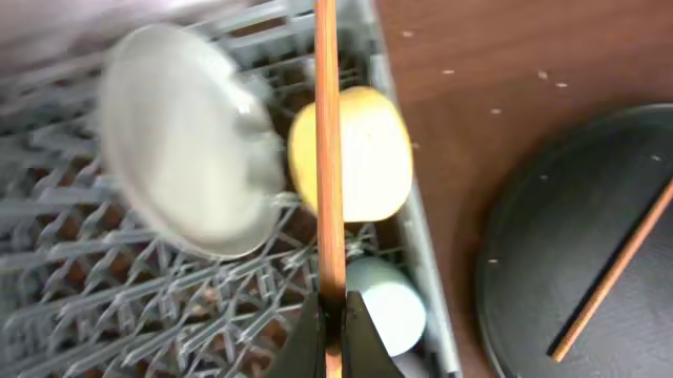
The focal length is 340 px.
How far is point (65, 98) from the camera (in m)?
0.351
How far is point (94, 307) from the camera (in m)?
0.377
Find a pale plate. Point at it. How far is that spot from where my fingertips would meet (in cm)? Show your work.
Where the fingertips would meet: pixel (334, 310), depth ≈ 9.5 cm
Pale plate: pixel (189, 158), depth ≈ 26.0 cm
Forward = object depth - fingertip depth = 26.0 - 9.5 = 16.5 cm
Right of the fingertips ≈ -11.2 cm
Down from the fingertips ≈ -5.8 cm
Distance = √(forward² + right² + down²) = √(16.5² + (-11.2)² + (-5.8)²) = 20.8 cm
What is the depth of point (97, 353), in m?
0.370
